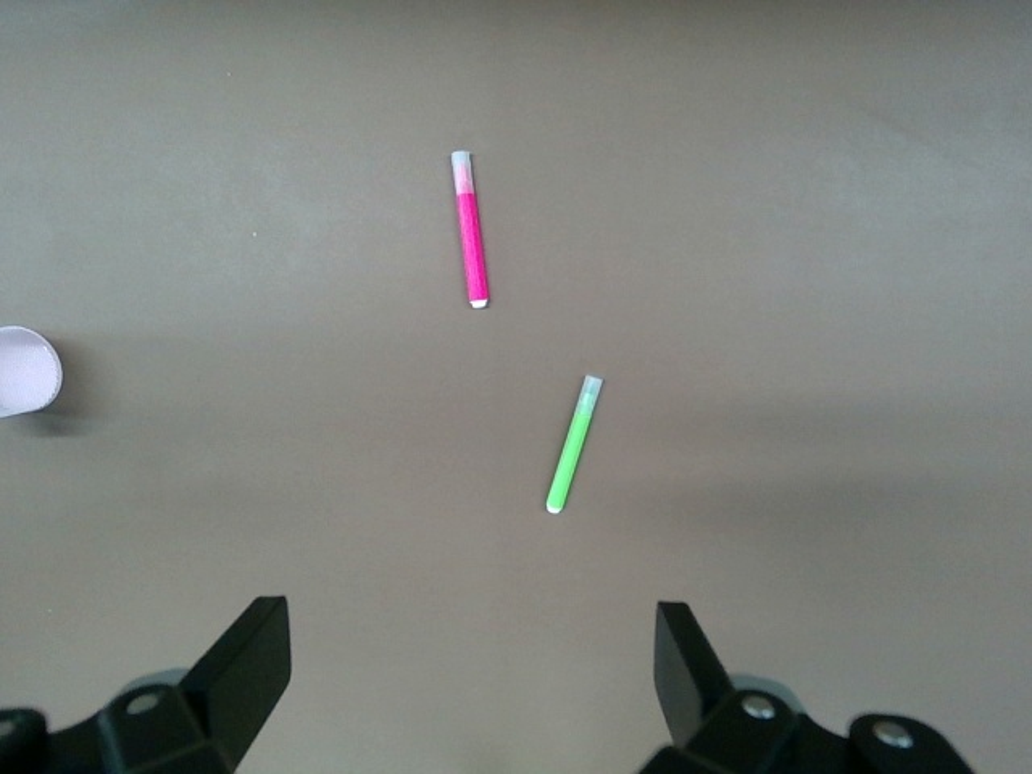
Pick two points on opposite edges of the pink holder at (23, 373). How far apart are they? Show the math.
Actual size ≈ 7.2 cm
Opposite edges: (32, 331), (32, 411)
Size in pixels = 411 − 331 = 80 px
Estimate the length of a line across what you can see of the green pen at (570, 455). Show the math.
Actual size ≈ 13.2 cm
Opposite edges: (552, 513), (595, 378)
Size in pixels = √((595 − 552)² + (513 − 378)²) = 142 px
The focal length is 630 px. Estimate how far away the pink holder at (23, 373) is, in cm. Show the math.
Distance = focal length × actual size / size in pixels = 630 × 7.2 / 80 = 56.7 cm
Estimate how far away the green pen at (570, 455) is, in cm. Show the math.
Distance = focal length × actual size / size in pixels = 630 × 13.2 / 142 = 58.6 cm
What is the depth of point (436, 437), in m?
0.579
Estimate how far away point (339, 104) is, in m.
0.534
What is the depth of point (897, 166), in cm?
52.2
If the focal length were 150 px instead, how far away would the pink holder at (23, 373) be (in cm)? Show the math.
Distance = focal length × actual size / size in pixels = 150 × 7.2 / 80 = 13.5 cm
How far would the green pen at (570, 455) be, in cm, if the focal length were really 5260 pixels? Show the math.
Distance = focal length × actual size / size in pixels = 5260 × 13.2 / 142 = 489.0 cm
